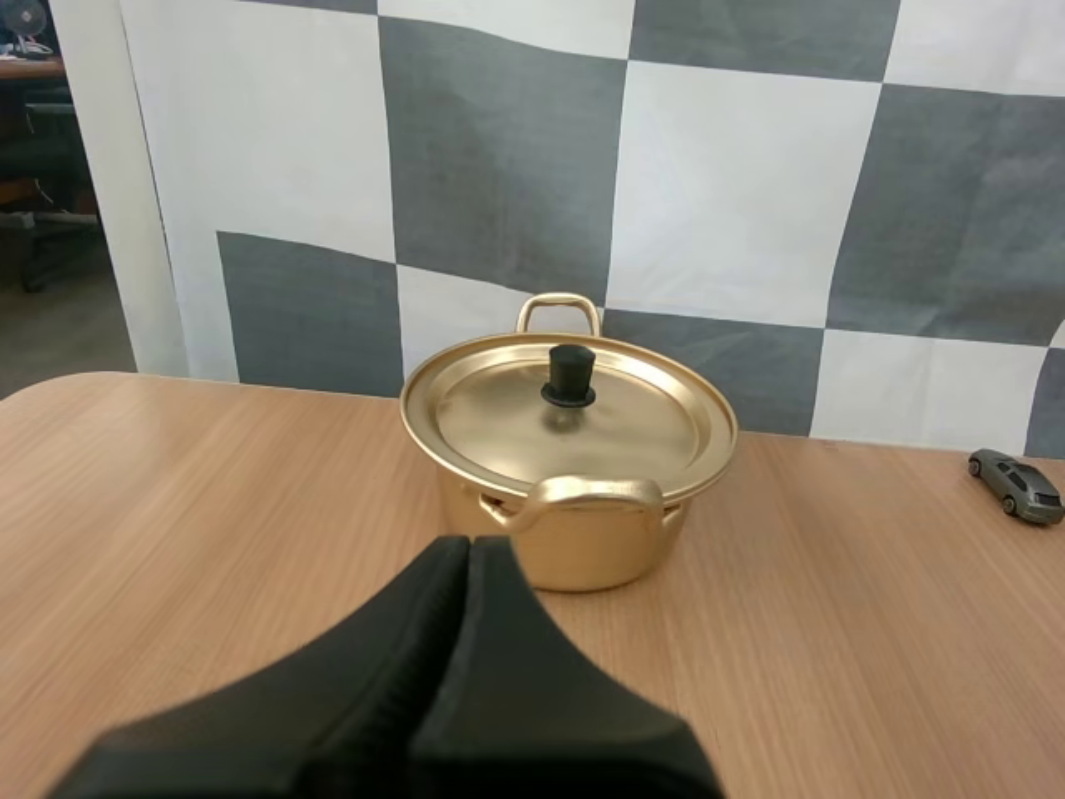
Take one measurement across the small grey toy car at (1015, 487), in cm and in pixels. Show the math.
True span: about 2.9 cm
Endpoints: (1002, 501), (1035, 468)
Span in the image = sqrt((1035 - 1002)^2 + (501 - 468)^2) = 47 px
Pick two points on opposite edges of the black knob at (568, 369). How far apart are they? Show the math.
True span: about 3.1 cm
Endpoints: (568, 345), (568, 406)
Span in the image = 406 - 345 = 61 px
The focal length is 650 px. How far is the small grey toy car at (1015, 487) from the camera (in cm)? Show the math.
Depth = focal length * true span / span in the image = 650 * 2.9 / 47 = 40.1 cm
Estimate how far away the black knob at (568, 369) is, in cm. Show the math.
Depth = focal length * true span / span in the image = 650 * 3.1 / 61 = 33.0 cm
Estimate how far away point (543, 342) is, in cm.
39.6
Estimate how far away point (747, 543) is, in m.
0.357
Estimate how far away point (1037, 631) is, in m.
0.314
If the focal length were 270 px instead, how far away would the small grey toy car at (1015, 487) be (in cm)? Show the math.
Depth = focal length * true span / span in the image = 270 * 2.9 / 47 = 16.7 cm
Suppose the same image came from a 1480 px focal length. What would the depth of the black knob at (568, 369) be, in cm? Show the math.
Depth = focal length * true span / span in the image = 1480 * 3.1 / 61 = 75.2 cm
